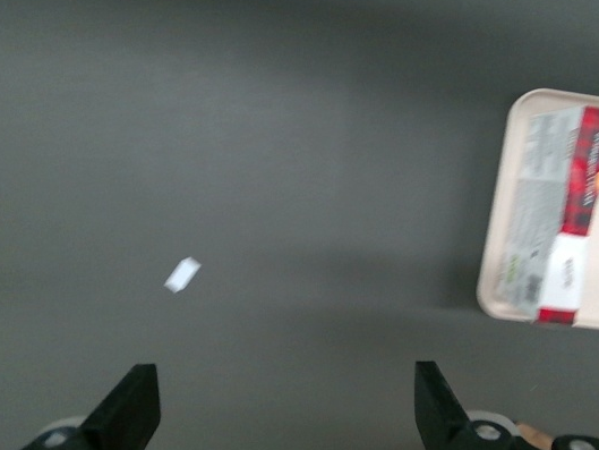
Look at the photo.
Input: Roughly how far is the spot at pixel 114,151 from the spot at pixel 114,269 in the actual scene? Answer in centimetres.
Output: Best guess: 13.3 cm.
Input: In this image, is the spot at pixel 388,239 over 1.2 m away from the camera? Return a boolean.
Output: false
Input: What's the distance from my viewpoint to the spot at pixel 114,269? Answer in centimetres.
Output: Its depth is about 50.7 cm.
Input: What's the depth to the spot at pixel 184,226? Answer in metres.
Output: The spot at pixel 184,226 sits about 0.502 m away.
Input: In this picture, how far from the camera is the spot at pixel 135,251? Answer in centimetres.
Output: Its depth is about 50.5 cm.
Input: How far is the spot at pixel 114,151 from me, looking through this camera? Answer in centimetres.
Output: 49.0 cm or so.
